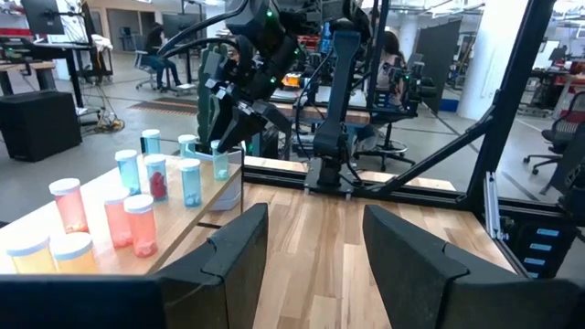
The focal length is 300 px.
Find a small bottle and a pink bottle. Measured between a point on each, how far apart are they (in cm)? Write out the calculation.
Small bottle: pixel (66, 187), depth: about 30.7 cm
Pink bottle: pixel (119, 224), depth: about 30.7 cm
Difference in the image plane: about 6.8 cm
Depth difference = 30.7 - 30.7 = 0.0 cm
Distance = sqrt(difference in the image plane^2 + depth difference^2) = sqrt(6.8^2 + 0.0^2) = 6.8 cm
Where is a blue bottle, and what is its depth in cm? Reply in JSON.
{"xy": [126, 155], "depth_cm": 39.6}
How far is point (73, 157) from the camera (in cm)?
283.8
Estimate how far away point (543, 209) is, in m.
0.716
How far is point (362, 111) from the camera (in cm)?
176.8
